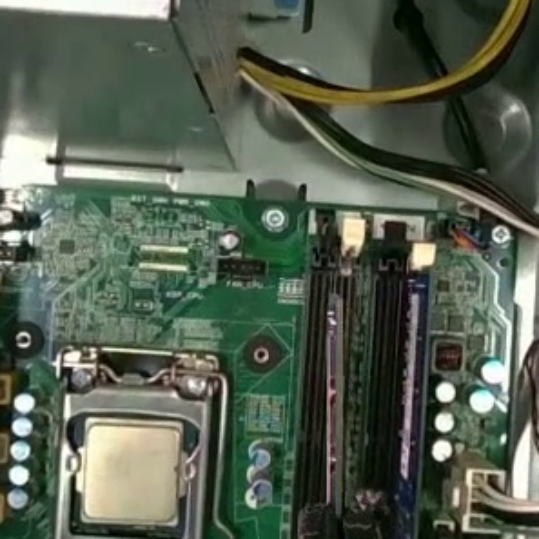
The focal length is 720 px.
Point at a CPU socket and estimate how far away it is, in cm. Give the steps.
Pixel: (146, 412)
Edges: (61, 462), (222, 463)
Span in the image = sqrt((222 - 61)^2 + (463 - 462)^2) = 161 px
Actual span: about 4.9 cm
Depth = focal length * actual span / span in the image = 720 * 4.9 / 161 = 21.9 cm
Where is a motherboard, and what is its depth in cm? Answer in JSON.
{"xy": [69, 400], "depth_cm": 22.1}
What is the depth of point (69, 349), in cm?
22.3
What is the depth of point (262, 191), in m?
0.24
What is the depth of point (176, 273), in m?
0.23
